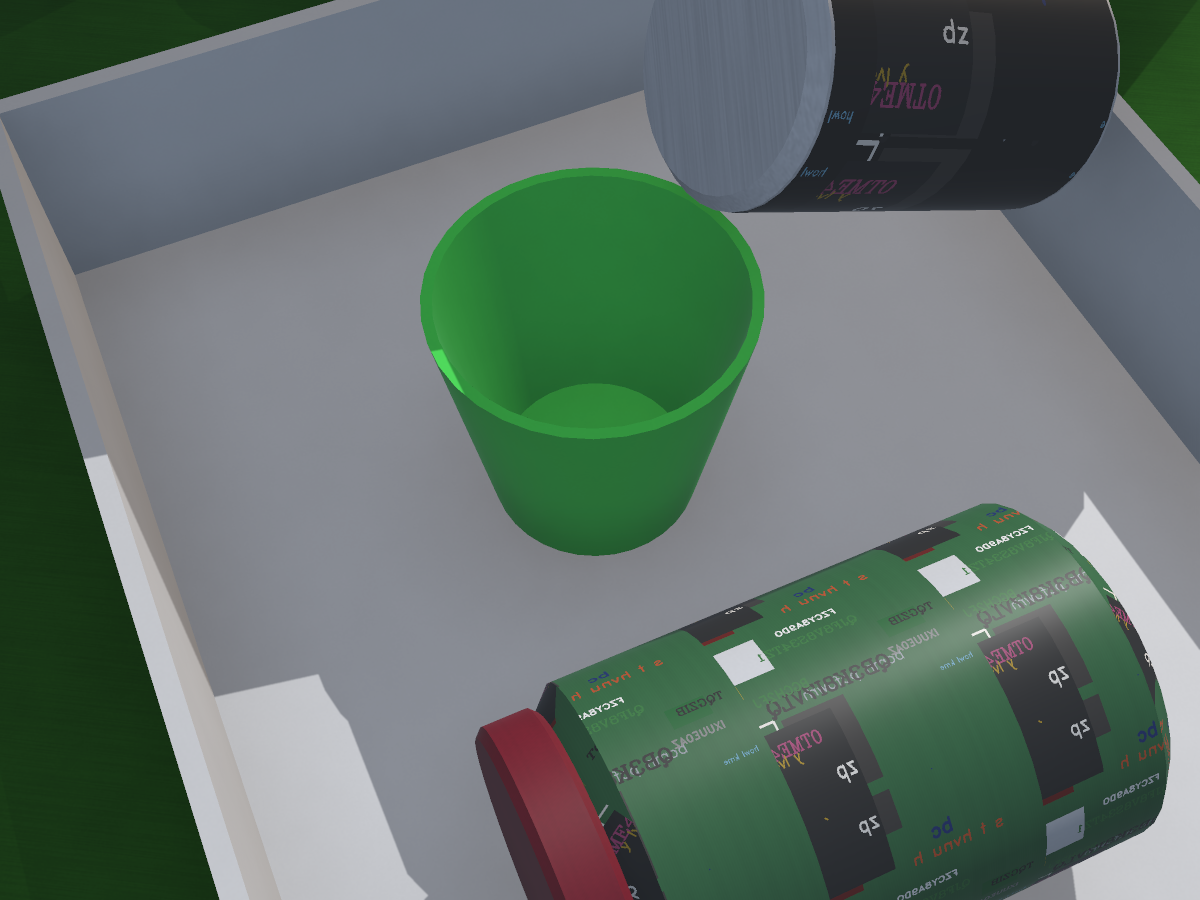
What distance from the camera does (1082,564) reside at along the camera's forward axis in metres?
0.332

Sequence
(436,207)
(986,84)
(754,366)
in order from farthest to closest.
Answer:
(436,207) > (754,366) > (986,84)

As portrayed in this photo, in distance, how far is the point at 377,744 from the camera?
0.398 m

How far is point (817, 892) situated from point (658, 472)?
118 mm

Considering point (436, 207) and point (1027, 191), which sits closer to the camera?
point (1027, 191)

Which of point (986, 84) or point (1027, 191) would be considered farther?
point (1027, 191)

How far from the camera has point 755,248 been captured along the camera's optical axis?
0.490 metres

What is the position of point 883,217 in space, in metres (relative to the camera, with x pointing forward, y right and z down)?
(0.497, 0.094, -0.077)

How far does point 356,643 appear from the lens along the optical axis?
16.31 inches

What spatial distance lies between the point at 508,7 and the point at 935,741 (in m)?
0.277

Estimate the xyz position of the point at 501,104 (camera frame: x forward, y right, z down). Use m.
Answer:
(0.506, -0.033, -0.117)

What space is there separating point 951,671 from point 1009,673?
0.49 inches

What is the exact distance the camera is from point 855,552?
16.89 inches

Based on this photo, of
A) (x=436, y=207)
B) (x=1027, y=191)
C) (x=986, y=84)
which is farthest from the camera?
(x=436, y=207)

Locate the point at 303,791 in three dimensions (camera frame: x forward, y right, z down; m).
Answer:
(0.391, -0.078, 0.090)

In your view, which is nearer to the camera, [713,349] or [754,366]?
[713,349]

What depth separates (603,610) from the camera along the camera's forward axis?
0.419m

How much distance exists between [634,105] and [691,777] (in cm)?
29.1

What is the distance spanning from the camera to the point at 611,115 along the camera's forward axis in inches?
20.61

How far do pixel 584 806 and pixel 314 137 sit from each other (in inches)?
10.41

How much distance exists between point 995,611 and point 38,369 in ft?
1.004

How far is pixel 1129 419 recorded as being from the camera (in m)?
0.453

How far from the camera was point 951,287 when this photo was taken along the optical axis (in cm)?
48.1
